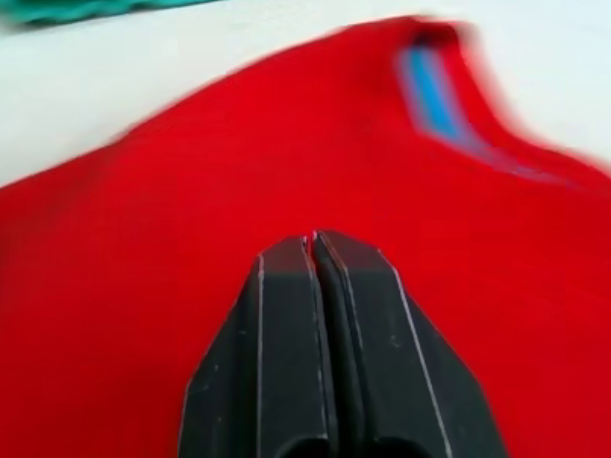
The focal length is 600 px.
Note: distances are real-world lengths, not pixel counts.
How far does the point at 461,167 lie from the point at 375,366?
4.65 inches

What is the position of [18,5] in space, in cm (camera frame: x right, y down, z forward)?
(-13.5, -10.5, 27.4)

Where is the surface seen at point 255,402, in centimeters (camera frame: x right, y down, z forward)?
(-0.5, 1.7, 5.9)

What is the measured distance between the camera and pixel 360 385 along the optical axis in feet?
0.200

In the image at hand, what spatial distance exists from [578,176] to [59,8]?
0.796 feet

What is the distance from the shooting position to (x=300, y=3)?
1.043ft

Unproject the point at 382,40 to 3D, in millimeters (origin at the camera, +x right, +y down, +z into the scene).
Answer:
(27, -66, 212)

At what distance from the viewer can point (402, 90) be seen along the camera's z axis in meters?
0.198

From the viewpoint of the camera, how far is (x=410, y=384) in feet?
0.200

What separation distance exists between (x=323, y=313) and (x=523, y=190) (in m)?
0.108

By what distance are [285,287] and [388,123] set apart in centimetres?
12.3

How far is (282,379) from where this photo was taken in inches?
2.38

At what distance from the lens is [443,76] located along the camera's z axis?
8.14 inches

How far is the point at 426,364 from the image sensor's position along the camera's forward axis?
6.3 cm

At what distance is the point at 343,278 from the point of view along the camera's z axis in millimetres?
73

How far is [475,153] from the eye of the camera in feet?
0.576

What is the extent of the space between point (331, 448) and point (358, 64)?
167mm
